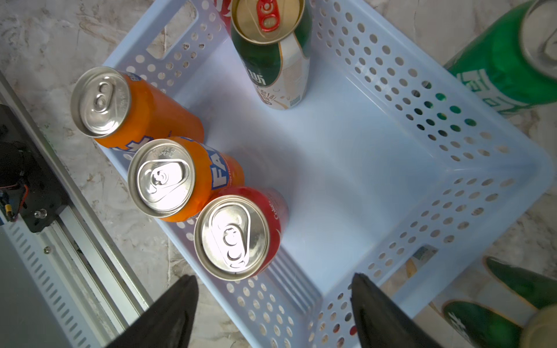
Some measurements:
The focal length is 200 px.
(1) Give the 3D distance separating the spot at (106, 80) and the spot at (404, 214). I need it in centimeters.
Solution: 31.2 centimetres
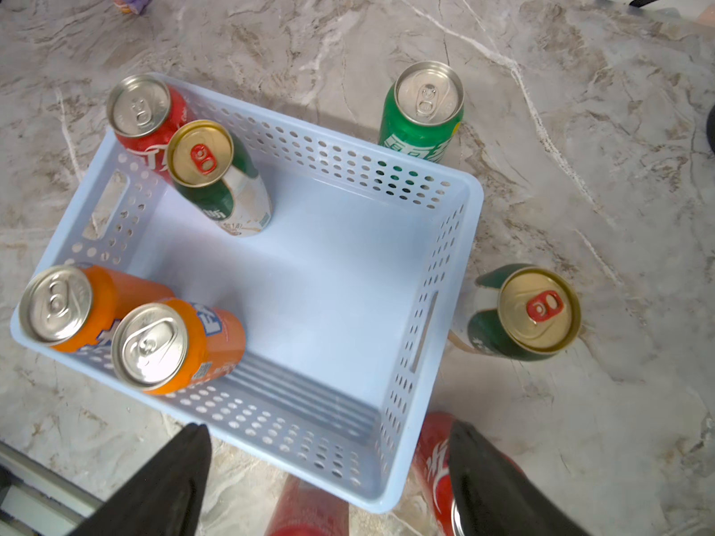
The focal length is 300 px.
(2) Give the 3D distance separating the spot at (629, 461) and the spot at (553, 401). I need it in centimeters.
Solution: 7.9 centimetres
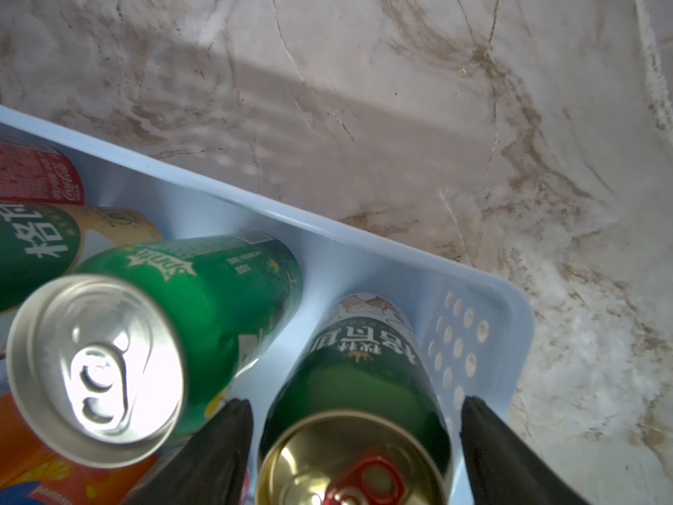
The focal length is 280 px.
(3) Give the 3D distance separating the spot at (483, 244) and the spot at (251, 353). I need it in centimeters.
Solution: 14.9 centimetres
